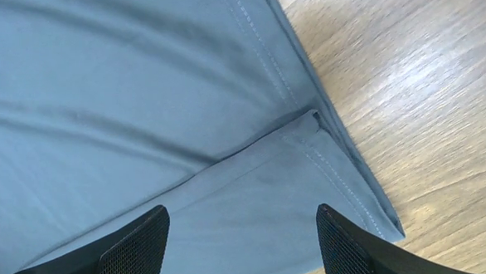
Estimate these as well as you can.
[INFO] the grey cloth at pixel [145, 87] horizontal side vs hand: left
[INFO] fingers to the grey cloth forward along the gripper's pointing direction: 10.6 cm
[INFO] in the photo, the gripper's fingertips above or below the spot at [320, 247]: above
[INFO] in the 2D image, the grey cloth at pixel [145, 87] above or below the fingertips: above
